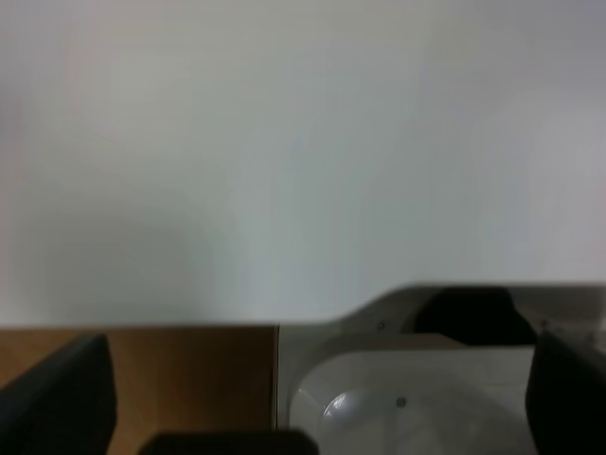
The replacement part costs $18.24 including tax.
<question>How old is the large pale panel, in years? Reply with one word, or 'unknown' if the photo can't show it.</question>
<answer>Unknown</answer>
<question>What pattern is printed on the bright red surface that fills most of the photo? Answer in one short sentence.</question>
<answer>The surface filling most of the photo is plain and whitish-grey, not bright red.</answer>
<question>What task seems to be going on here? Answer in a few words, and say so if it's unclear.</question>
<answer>Unclear, perhaps approaching a pale surface</answer>
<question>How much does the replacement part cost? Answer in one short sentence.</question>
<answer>The replacement part costs $18.24.</answer>
<question>Determine the distance from the spot at (284, 172) to the spot at (482, 268). In cm, please. Leave out the unit.</question>
<answer>13.1</answer>
<question>what depth is the spot at (470, 35) at
In cm, please. Leave out the unit.</question>
<answer>30.9</answer>
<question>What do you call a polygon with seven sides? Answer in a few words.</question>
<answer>A heptagon</answer>
